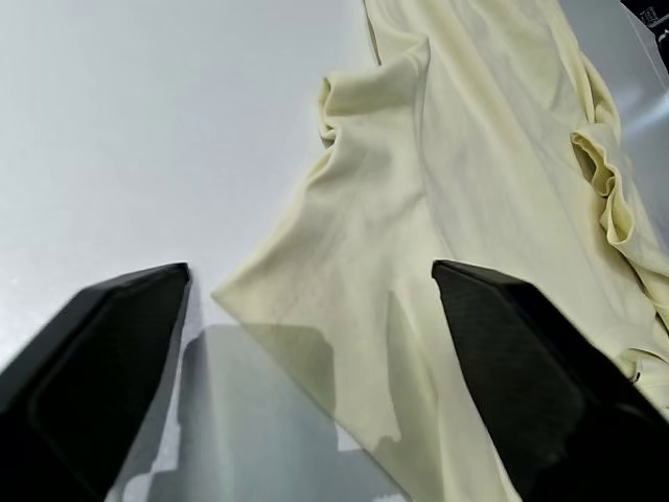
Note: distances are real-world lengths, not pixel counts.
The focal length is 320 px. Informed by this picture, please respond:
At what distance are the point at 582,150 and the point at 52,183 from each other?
345 millimetres

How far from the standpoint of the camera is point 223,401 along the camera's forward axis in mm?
94

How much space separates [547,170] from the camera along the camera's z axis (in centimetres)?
22.3

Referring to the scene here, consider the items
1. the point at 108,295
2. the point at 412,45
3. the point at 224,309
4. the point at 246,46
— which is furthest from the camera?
the point at 412,45

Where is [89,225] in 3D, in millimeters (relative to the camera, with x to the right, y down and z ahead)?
(-72, -12, 93)

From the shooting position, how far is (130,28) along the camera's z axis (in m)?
0.118

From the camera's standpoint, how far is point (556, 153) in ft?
0.807

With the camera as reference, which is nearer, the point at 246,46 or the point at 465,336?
the point at 465,336

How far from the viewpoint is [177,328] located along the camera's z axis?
96 mm

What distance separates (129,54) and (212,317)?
0.101m

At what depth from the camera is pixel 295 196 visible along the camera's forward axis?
12.4 centimetres

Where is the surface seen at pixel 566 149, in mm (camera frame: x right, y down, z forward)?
(187, -94, 256)

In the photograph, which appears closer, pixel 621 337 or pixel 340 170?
pixel 340 170

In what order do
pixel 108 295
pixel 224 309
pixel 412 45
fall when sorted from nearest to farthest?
pixel 108 295
pixel 224 309
pixel 412 45

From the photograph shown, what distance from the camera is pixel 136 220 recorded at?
99mm

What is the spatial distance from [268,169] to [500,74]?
0.214 m

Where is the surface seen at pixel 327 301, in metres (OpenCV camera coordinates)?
(-0.003, 0.013, 0.116)

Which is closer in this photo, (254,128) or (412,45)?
(254,128)

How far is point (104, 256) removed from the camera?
3.63 inches

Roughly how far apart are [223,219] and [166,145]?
32 mm

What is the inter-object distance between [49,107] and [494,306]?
0.139 metres

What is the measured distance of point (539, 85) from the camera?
0.880ft

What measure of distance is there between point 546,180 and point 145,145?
0.761 feet
